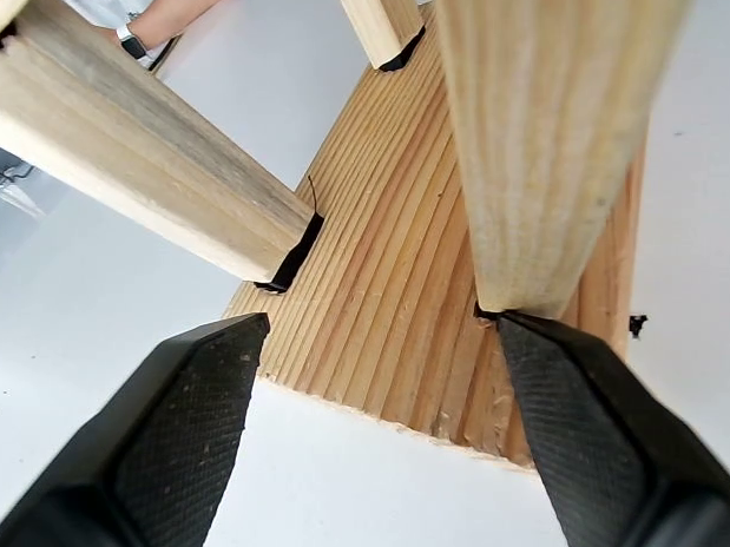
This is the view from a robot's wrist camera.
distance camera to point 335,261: 149 millimetres
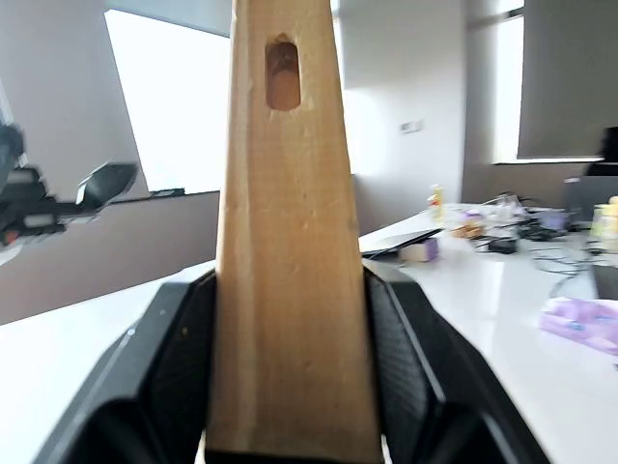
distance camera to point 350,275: 77 millimetres
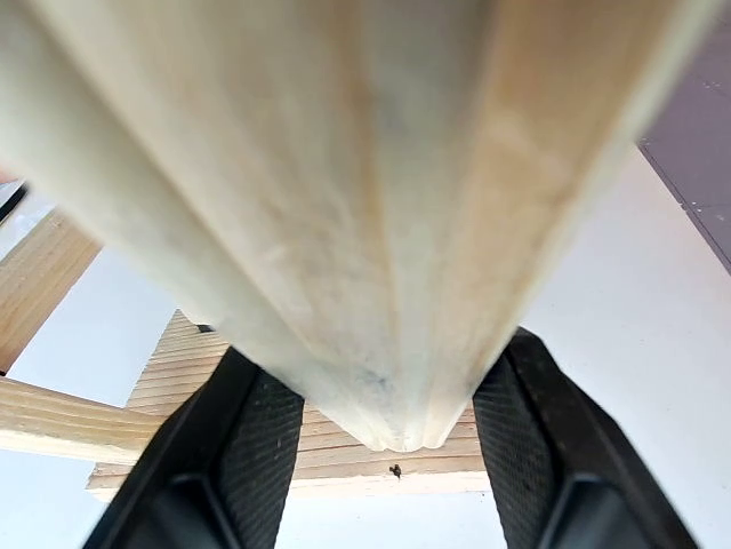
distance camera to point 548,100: 36 millimetres
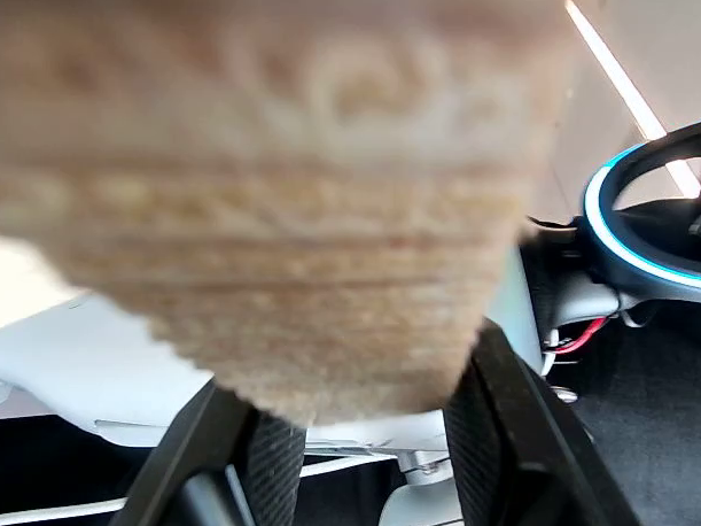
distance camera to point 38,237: 50 millimetres
